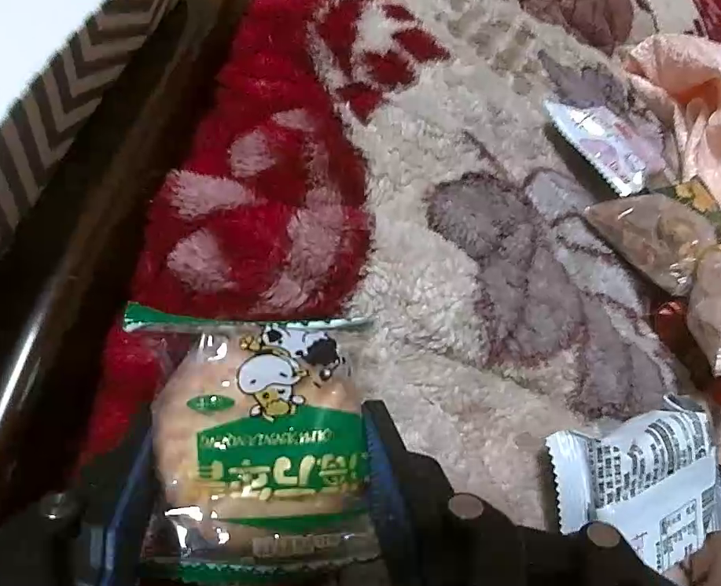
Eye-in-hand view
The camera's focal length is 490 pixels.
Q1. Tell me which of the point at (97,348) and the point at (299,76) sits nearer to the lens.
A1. The point at (97,348).

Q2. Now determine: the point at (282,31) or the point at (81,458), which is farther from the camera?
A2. The point at (282,31).

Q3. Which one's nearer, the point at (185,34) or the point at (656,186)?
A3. The point at (185,34).

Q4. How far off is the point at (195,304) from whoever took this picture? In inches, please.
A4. About 5.5 inches.

